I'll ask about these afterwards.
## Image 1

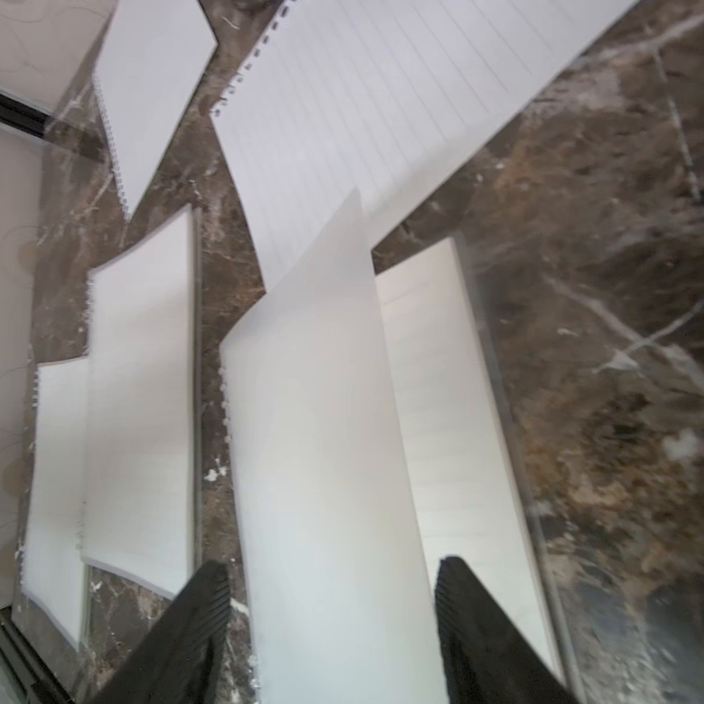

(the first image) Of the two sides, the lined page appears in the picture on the right.
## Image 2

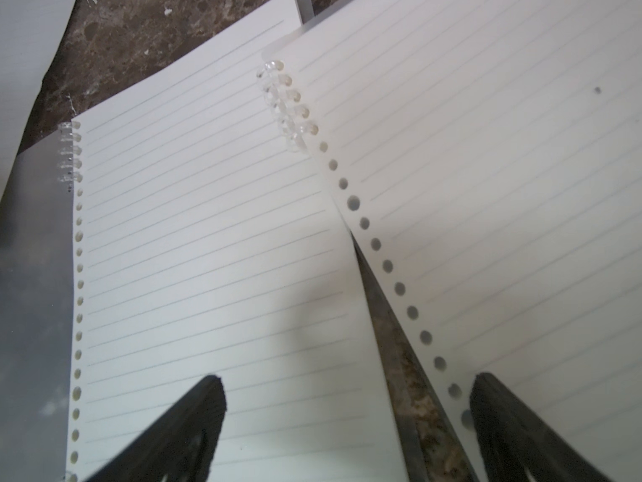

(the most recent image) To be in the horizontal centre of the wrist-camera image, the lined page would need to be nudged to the right.
